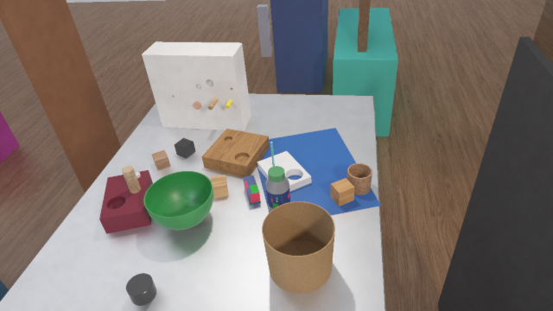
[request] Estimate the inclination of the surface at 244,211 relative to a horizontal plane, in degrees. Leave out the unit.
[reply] 0
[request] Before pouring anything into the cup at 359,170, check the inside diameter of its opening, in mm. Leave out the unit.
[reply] 41
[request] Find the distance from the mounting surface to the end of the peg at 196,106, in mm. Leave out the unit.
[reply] 6
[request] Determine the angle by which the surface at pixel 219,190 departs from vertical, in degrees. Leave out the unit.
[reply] 1
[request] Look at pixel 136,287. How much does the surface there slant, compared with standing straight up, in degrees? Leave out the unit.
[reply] 90
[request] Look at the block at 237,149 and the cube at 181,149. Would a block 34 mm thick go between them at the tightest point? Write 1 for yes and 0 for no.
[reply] 1
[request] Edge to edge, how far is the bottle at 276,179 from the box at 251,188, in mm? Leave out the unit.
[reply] 16
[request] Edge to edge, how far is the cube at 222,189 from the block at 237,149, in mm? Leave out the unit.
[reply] 36
